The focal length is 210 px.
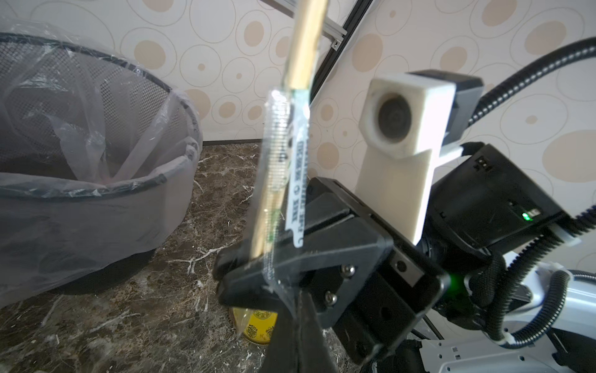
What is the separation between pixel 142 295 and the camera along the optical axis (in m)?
0.36

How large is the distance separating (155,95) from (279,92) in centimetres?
34.3

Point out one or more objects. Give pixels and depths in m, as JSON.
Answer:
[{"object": "packaging", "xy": [284, 154], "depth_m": 0.070}]

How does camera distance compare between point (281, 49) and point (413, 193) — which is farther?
point (281, 49)

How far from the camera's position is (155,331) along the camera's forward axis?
345 mm

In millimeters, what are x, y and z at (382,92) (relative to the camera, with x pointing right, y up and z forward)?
(41, 41, 96)

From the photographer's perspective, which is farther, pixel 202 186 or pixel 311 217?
pixel 202 186

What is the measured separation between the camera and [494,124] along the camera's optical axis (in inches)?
20.74

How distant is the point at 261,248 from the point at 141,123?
14.11 inches

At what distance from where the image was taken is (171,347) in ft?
1.12

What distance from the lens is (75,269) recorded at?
0.25 m

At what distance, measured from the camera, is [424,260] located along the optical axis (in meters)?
0.11

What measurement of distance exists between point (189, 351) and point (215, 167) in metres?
0.42

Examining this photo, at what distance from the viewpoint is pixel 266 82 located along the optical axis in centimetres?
68.6

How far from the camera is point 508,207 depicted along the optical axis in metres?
0.14

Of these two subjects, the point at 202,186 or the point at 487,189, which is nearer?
the point at 487,189

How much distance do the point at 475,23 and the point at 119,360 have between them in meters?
0.96

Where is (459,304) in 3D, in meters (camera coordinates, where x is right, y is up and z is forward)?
(0.141, -0.095, 0.179)
